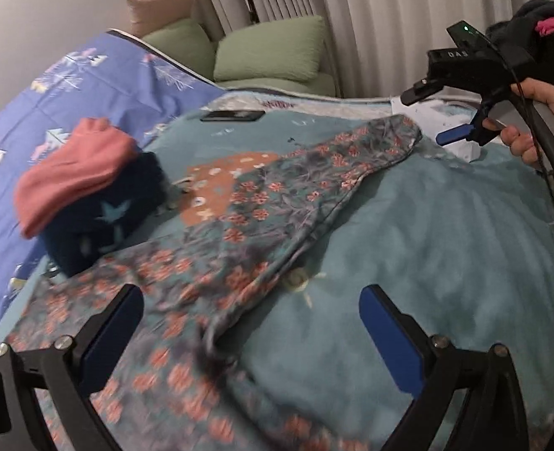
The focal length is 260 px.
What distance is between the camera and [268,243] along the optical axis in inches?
9.09

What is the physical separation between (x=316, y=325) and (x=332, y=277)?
0.043m

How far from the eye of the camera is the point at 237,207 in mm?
272

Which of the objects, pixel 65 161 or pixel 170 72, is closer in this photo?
pixel 65 161

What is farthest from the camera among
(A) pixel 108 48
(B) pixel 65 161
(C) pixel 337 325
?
(A) pixel 108 48

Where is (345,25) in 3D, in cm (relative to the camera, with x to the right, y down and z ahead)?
(35.3, -92.3, 91.3)

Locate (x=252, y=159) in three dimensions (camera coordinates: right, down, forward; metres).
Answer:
(-0.035, -0.095, 0.363)

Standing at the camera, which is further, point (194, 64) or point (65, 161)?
point (194, 64)

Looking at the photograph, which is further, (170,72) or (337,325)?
(170,72)

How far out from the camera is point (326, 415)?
13.9 cm

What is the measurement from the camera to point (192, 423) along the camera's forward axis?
14.1 centimetres

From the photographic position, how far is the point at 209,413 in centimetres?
13.2

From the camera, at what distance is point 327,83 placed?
1.003 m

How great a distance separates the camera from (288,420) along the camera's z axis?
0.138 meters

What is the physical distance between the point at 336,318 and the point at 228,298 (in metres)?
0.088

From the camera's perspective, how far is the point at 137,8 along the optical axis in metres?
0.803

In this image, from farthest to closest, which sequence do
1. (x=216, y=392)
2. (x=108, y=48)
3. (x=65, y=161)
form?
(x=108, y=48) → (x=65, y=161) → (x=216, y=392)

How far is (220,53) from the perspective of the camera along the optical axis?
3.602ft

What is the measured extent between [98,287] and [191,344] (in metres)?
0.162

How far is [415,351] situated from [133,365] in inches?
8.69

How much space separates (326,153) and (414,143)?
0.155 m

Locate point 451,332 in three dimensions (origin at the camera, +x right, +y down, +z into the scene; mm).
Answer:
(136, 82, 151)

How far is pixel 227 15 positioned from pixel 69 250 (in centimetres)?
151.6
